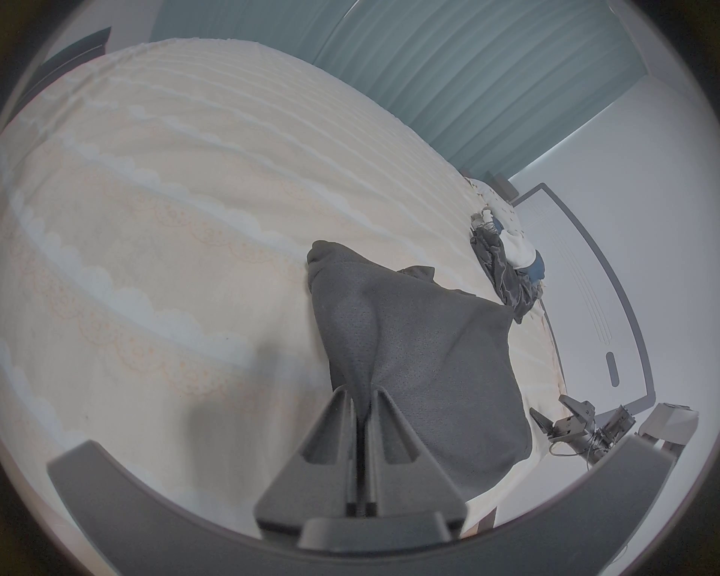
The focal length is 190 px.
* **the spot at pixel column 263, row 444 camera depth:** 7.1 cm
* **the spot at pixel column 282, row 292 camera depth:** 11.4 cm
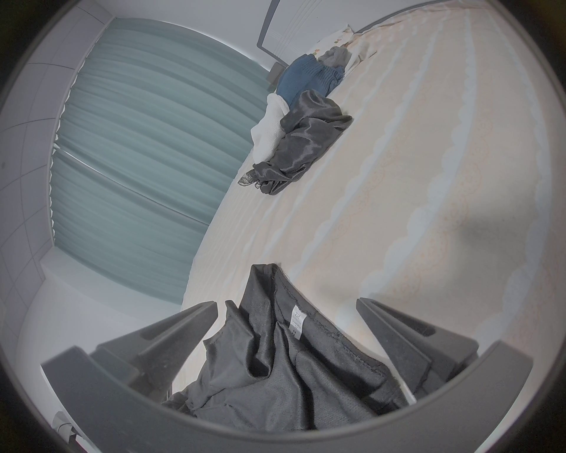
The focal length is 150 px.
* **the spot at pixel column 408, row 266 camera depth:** 8.1 cm
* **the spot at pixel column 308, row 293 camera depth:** 14.4 cm
